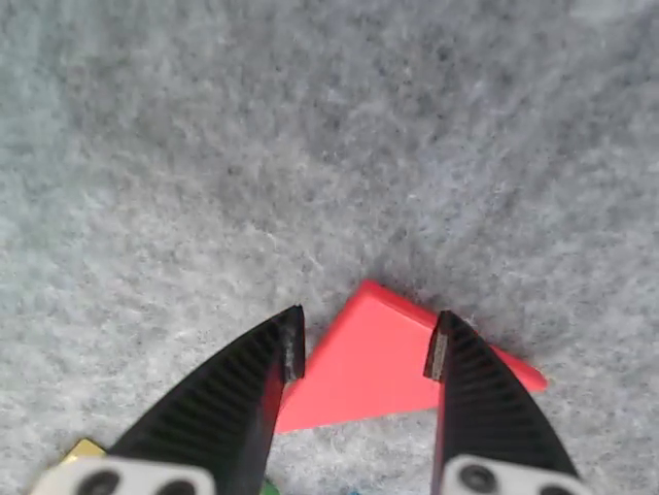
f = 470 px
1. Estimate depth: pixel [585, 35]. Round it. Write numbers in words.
eleven centimetres
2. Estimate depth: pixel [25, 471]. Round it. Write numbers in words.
twenty-two centimetres
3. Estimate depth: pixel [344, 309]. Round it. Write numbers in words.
fifteen centimetres
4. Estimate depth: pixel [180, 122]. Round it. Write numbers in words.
thirteen centimetres
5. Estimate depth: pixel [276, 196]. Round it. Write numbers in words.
fourteen centimetres
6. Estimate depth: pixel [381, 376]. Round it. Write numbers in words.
sixteen centimetres
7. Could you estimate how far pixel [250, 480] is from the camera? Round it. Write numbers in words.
nine centimetres
